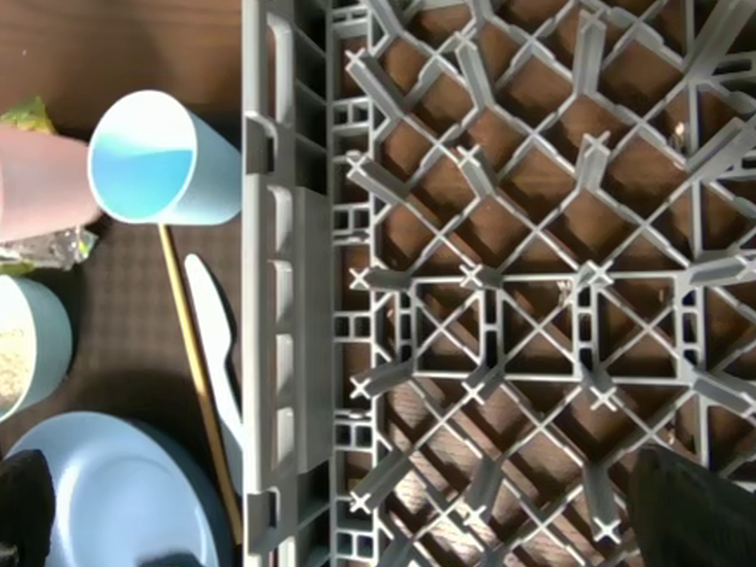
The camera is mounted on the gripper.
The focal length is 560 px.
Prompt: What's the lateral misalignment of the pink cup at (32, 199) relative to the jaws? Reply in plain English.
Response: It's 19.8 cm left.

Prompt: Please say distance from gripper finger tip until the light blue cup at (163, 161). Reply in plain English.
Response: approx 31.5 cm

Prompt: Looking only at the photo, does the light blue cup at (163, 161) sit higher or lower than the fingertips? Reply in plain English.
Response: In the photo, the light blue cup at (163, 161) appears higher than the fingertips.

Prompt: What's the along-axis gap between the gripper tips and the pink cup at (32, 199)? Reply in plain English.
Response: Around 26.9 cm forward.

